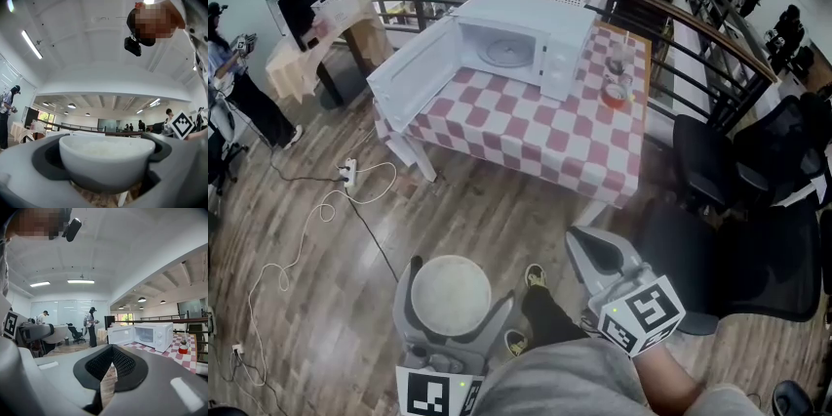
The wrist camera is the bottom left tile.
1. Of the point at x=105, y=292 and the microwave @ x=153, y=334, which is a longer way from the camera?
point at x=105, y=292
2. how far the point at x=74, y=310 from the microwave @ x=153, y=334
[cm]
393
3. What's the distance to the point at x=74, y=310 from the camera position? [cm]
363
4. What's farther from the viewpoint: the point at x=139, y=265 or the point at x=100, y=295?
point at x=100, y=295
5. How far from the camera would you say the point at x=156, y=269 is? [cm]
96
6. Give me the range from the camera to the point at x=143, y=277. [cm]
138
